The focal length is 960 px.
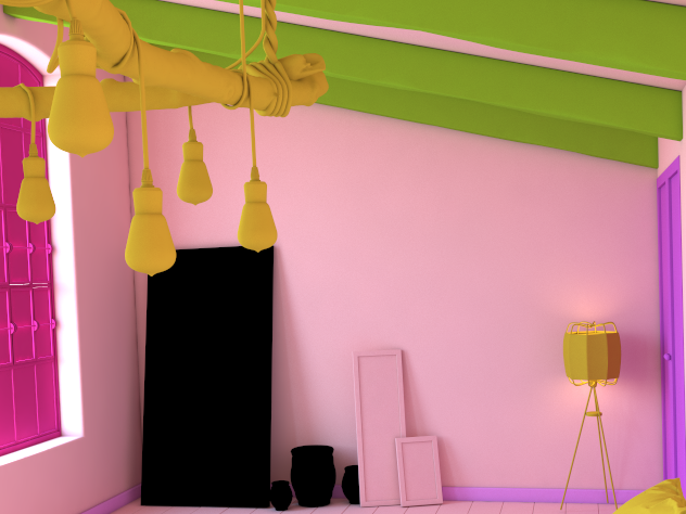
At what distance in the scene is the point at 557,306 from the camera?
7.78 metres

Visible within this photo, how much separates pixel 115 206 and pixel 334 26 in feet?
10.2

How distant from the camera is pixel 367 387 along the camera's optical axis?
7962 millimetres

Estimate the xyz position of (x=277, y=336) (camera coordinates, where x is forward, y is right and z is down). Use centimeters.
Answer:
(833, -57, 69)

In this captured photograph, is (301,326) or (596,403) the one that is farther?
(301,326)

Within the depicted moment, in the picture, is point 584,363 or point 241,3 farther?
point 584,363

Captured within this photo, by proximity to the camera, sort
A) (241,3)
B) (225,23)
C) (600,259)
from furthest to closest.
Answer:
(600,259), (225,23), (241,3)

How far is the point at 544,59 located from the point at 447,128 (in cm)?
226

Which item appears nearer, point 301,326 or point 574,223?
point 574,223

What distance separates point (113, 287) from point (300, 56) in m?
5.90

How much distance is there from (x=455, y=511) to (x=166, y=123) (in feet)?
13.7

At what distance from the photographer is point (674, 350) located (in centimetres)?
669

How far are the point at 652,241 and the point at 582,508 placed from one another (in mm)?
2179

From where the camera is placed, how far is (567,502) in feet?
25.3

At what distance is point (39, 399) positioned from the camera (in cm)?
741

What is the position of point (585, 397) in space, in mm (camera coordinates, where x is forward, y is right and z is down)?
(7715, 1954, 1133)

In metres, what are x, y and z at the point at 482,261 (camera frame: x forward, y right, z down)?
(7.92, 1.14, 0.04)

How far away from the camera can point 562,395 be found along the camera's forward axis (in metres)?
7.76

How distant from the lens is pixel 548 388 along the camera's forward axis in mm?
7782

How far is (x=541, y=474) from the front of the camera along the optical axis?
25.5ft

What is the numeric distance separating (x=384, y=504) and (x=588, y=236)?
2732 millimetres

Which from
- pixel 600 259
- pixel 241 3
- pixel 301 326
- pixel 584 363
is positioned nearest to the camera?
pixel 241 3

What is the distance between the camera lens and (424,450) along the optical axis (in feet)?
25.9
